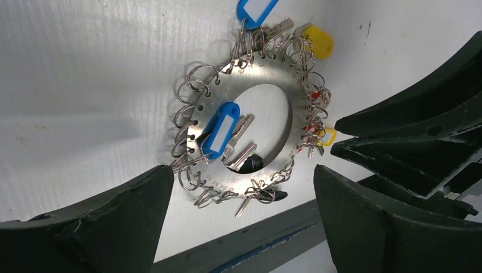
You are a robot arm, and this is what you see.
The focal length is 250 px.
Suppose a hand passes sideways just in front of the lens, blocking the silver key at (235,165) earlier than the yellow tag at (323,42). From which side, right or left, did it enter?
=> Left
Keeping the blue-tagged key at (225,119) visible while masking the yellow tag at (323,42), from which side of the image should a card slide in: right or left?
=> Right
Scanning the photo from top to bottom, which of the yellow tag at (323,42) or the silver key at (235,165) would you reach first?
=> The yellow tag
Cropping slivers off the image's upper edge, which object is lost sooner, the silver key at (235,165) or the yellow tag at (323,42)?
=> The yellow tag
